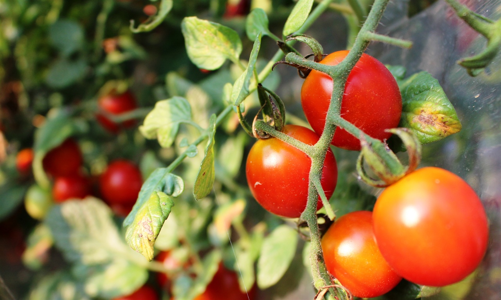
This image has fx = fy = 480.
<question>Give me the width of the tomato at (431, 227), please.</question>
<answer>roughly 30 millimeters</answer>
<question>Would you say the tomato calyx at (384, 163) is wider than 40 millimeters? True or false?</question>
<answer>False.</answer>
<question>Judging by the image, how wide do you think the leaf with brown spot at (427, 109) is?</question>
<answer>Approximately 22 millimeters.</answer>
<question>Please report the distance between the lens and the leaf with brown spot at (427, 109).</question>
<answer>Its depth is about 154 millimeters.</answer>
<question>Report the longest visible dimension of the green leaf at (206, 166).</question>
<answer>Probably 29 millimeters.</answer>
